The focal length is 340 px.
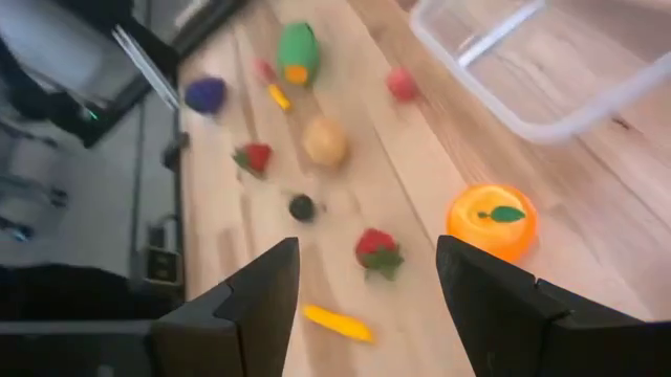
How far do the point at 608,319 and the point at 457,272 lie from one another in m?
0.037

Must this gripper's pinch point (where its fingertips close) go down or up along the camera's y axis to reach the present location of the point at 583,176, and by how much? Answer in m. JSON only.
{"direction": "up", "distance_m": 0.028}

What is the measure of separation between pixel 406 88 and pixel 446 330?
0.674 ft

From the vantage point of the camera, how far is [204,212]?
428 millimetres

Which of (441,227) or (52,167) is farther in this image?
(52,167)

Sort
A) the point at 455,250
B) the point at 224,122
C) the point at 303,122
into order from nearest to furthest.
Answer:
1. the point at 455,250
2. the point at 303,122
3. the point at 224,122

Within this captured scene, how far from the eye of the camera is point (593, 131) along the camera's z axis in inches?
9.03

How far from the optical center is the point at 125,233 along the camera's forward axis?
225.3 centimetres

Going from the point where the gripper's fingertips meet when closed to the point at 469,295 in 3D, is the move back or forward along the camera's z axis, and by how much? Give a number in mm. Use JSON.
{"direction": "back", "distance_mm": 25}

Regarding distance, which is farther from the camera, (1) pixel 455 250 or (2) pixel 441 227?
(2) pixel 441 227

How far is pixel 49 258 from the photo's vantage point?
2759 mm

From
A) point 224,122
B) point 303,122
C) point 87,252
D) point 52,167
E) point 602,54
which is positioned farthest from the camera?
point 52,167

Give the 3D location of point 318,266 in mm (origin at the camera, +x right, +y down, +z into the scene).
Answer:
(-17, 68, 307)

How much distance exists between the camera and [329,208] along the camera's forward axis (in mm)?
325

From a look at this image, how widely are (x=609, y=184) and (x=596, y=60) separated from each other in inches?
3.83

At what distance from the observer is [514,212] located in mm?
197

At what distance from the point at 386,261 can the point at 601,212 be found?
0.461 feet

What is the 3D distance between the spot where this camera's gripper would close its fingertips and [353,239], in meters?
0.191

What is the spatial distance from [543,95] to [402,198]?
5.21 inches

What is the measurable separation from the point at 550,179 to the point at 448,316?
0.388ft

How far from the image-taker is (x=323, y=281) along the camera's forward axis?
11.77 inches

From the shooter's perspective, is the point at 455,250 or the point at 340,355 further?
the point at 340,355

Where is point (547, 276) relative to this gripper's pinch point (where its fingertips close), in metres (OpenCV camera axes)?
(0.122, 0.036, 0.104)

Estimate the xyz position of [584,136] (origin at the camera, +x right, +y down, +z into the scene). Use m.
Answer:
(0.170, -0.037, 0.231)

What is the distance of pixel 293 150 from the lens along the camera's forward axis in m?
0.384

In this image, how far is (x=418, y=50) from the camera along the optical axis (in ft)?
1.117

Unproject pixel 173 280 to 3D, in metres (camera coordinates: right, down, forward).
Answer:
(-0.184, 0.100, 0.381)
